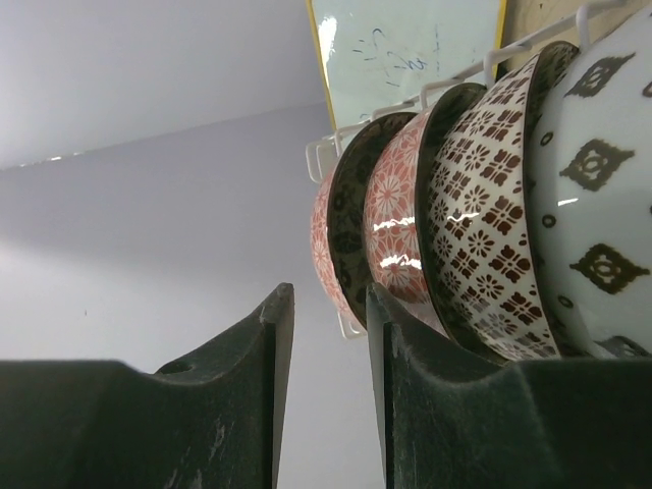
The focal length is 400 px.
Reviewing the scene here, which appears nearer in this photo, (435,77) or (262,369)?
(262,369)

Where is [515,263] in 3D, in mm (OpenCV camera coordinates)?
(46, 3, 100)

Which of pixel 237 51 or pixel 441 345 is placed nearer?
pixel 441 345

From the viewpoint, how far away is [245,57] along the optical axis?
53.1 cm

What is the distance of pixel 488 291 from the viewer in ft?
0.366

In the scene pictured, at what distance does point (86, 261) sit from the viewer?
70.8cm

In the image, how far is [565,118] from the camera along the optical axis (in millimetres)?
91

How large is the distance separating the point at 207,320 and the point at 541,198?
644 millimetres

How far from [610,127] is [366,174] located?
94 mm

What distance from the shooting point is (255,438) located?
0.074 m

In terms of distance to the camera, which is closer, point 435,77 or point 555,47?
point 555,47

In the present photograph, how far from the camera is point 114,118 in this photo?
620 mm

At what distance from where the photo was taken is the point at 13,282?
72.6 centimetres

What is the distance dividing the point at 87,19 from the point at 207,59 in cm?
13.8

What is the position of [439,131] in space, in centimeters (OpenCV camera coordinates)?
(3.7, -4.1, 13.9)

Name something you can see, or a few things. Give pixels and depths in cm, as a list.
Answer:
- pink-red bowl (324, 246): 16.4 cm

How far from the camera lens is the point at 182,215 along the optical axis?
2.256ft

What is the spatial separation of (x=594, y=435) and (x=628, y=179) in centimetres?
6.5
